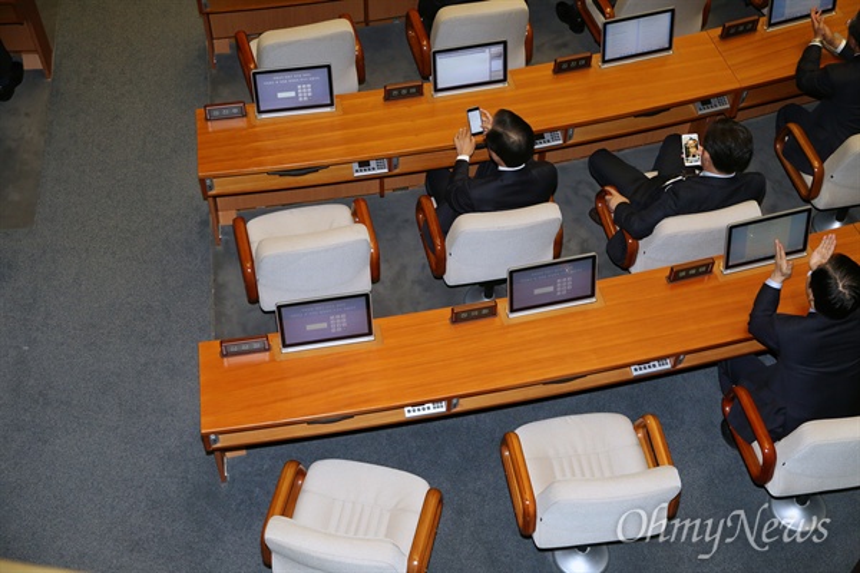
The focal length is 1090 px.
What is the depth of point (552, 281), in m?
4.71
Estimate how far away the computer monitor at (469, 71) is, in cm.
560.5
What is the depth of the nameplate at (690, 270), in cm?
487.5
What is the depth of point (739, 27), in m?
5.95
